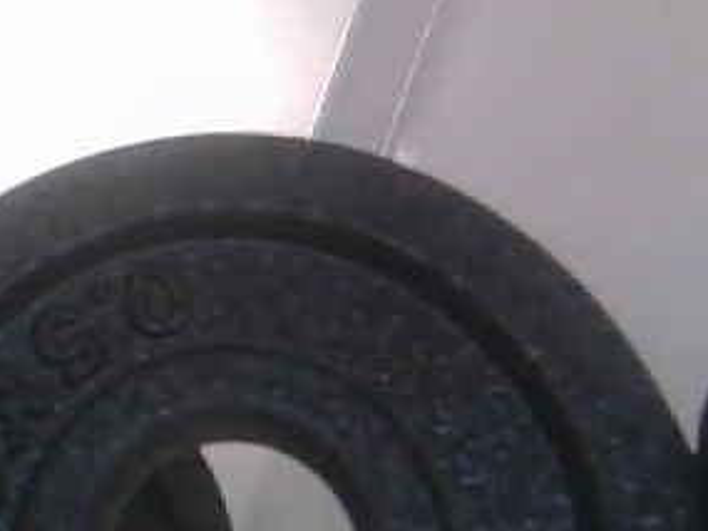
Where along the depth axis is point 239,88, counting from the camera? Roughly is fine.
32 centimeters or so.

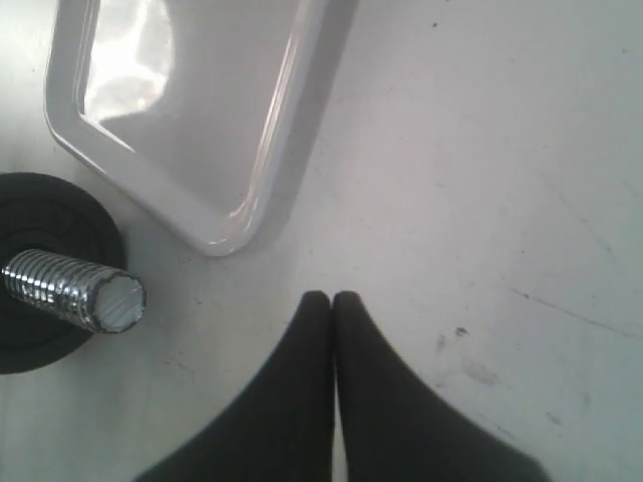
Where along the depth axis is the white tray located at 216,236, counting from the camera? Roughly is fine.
21 centimeters or so.

